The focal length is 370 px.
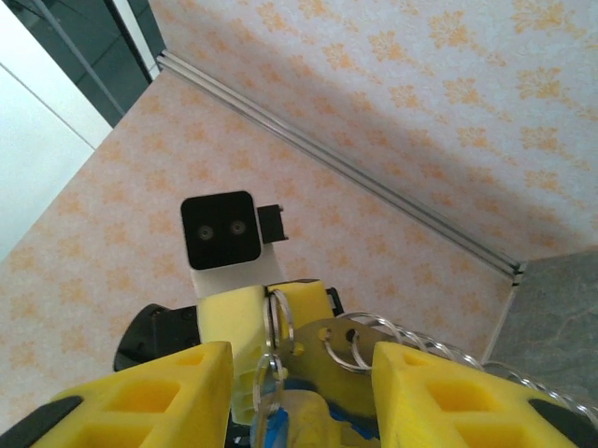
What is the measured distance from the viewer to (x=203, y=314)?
0.459ft

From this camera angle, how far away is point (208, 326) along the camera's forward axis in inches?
5.38

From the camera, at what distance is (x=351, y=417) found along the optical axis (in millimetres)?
111

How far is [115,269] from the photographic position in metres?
0.754

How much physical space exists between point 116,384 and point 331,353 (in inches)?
2.73

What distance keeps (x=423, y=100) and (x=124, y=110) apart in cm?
285.3

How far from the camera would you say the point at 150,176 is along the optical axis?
2.640ft

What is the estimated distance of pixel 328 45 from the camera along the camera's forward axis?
556mm

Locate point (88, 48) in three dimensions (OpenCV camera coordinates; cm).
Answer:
(-144.5, -116.6, 243.7)

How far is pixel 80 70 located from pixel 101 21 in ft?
1.300

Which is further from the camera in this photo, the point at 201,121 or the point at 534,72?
the point at 201,121

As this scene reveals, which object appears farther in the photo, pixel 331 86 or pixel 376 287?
pixel 376 287

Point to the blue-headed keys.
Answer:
(275, 431)

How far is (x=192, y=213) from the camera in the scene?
20.2cm

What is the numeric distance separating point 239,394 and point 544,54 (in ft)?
1.497

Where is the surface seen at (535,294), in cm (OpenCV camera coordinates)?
(43.7, 13.8, 67.8)

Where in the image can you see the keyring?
(277, 320)

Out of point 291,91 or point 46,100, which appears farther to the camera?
point 46,100

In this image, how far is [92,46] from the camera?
2.459 metres
